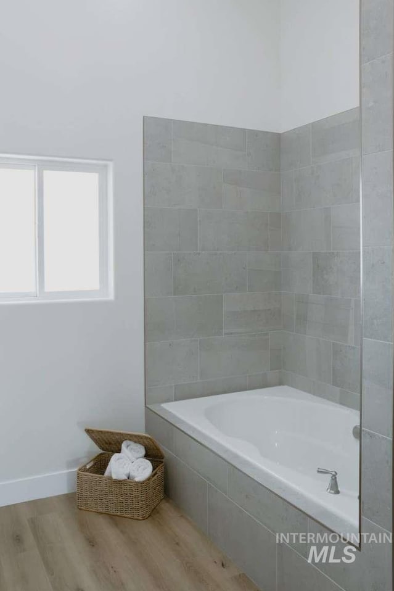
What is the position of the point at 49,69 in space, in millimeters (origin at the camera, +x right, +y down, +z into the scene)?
(-792, -1209, 2961)

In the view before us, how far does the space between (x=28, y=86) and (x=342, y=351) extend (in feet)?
7.36

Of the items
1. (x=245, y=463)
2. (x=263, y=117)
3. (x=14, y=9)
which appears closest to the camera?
(x=245, y=463)

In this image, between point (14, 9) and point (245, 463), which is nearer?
point (245, 463)

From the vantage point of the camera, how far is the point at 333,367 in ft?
10.6

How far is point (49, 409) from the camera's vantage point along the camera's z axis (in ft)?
10.0

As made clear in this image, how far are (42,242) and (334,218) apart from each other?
65.5 inches

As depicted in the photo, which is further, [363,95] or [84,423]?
[84,423]

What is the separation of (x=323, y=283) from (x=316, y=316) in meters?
0.21

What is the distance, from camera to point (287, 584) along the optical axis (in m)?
2.04

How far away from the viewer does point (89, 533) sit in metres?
2.66

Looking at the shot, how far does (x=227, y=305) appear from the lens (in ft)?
11.5

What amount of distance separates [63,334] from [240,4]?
2.32 m

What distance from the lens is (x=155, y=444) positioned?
2947 millimetres

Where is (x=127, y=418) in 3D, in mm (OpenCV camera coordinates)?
(-408, 727, 3270)

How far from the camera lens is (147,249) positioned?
10.7 ft

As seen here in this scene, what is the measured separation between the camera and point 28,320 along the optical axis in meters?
2.98

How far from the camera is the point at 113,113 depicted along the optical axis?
3127 mm

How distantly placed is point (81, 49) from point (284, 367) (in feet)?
7.56

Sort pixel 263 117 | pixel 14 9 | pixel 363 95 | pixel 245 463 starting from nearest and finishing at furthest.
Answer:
pixel 363 95, pixel 245 463, pixel 14 9, pixel 263 117

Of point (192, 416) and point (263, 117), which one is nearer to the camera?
point (192, 416)

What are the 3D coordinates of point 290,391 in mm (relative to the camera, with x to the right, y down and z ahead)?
(596, 614, 3545)

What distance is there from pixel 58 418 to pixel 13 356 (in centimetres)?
44
